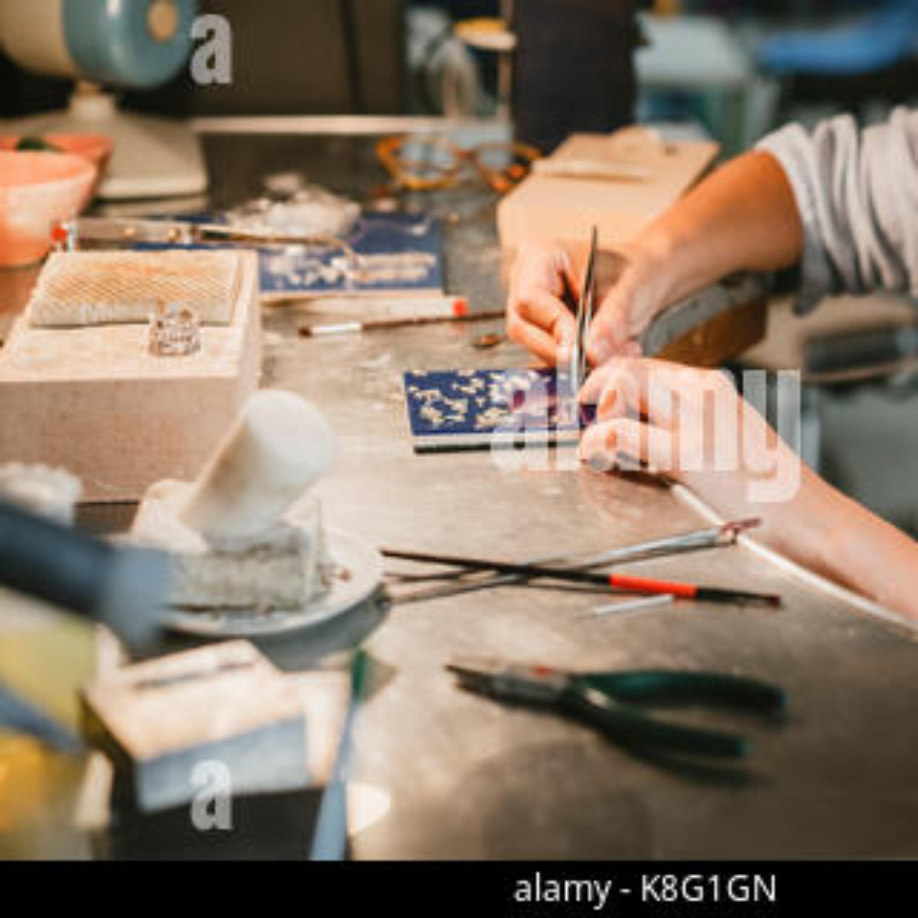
Looking at the metal hand tool at <575, 560> and the green-handled pliers at <629, 701>, the one that is larger in reality is the metal hand tool.
The longest visible dimension of the jewelry tool at <592, 578> is 0.17 m.
The metal hand tool at <575, 560> sits 0.91 m from the camera.
distance from the green-handled pliers at <629, 701> to the jewelry tool at <592, 578> is roughly 0.09 m
